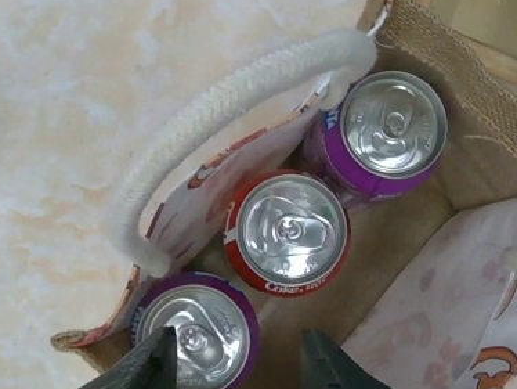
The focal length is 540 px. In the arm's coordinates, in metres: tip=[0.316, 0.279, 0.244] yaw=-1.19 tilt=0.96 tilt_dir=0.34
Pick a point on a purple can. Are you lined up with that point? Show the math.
Purple can: pixel (214, 320)
Going straight down, the gripper lands at: (229, 325)
Error right in the image ≈ -0.007 m
Error up in the image ≈ 0.002 m
Image right, in the arm's axes = (cos(yaw), sin(yaw)) = (cos(-1.19), sin(-1.19)) = (0.372, -0.928)
Image up, in the arm's axes = (-sin(yaw), cos(yaw)) = (0.928, 0.372)
Move = error right * image right + error up * image up = -0.007 * (0.372, -0.928) + 0.002 * (0.928, 0.372) = (-0.001, 0.007) m
New position = tip + move = (0.316, 0.279) + (-0.001, 0.007) = (0.315, 0.286) m
Length of the move = sqrt((-0.001)^2 + 0.007^2) = 0.007 m
Lined up (within 0.02 m)? 0.007 < 0.02, so yes
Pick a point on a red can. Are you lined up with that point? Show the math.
Red can: pixel (285, 237)
Going straight down, the gripper lands at: (229, 325)
Error right in the image ≈ 0.026 m
Error up in the image ≈ 0.041 m
Image right, in the arm's axes = (cos(yaw), sin(yaw)) = (cos(-1.19), sin(-1.19)) = (0.372, -0.928)
Image up, in the arm's axes = (-sin(yaw), cos(yaw)) = (0.928, 0.372)
Move = error right * image right + error up * image up = 0.026 * (0.372, -0.928) + 0.041 * (0.928, 0.372) = (0.048, -0.009) m
New position = tip + move = (0.316, 0.279) + (0.048, -0.009) = (0.364, 0.270) m
Length of the move = sqrt(0.048^2 + (-0.009)^2) = 0.049 m
Lined up (within 0.02 m)? 0.049 >= 0.02, so no
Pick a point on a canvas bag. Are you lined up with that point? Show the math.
Canvas bag: pixel (503, 157)
Going straight down, the gripper lands at: (229, 325)
Error right in the image ≈ 0.131 m
Error up in the image ≈ 0.081 m
Image right, in the arm's axes = (cos(yaw), sin(yaw)) = (cos(-1.19), sin(-1.19)) = (0.372, -0.928)
Image up, in the arm's axes = (-sin(yaw), cos(yaw)) = (0.928, 0.372)
Move = error right * image right + error up * image up = 0.131 * (0.372, -0.928) + 0.081 * (0.928, 0.372) = (0.124, -0.091) m
New position = tip + move = (0.316, 0.279) + (0.124, -0.091) = (0.440, 0.188) m
Length of the move = sqrt(0.124^2 + (-0.091)^2) = 0.154 m
Lined up (within 0.02 m)? 0.154 >= 0.02, so no
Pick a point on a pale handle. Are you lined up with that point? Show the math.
Pale handle: pixel (343, 50)
Going straight down, the gripper lands at: (229, 325)
Error right in the image ≈ 0.027 m
Error up in the image ≈ 0.074 m
Image right, in the arm's axes = (cos(yaw), sin(yaw)) = (cos(-1.19), sin(-1.19)) = (0.372, -0.928)
Image up, in the arm's axes = (-sin(yaw), cos(yaw)) = (0.928, 0.372)
Move = error right * image right + error up * image up = 0.027 * (0.372, -0.928) + 0.074 * (0.928, 0.372) = (0.079, 0.002) m
New position = tip + move = (0.316, 0.279) + (0.079, 0.002) = (0.395, 0.281) m
Length of the move = sqrt(0.079^2 + 0.002^2) = 0.079 m
Lined up (within 0.02 m)? 0.079 >= 0.02, so no
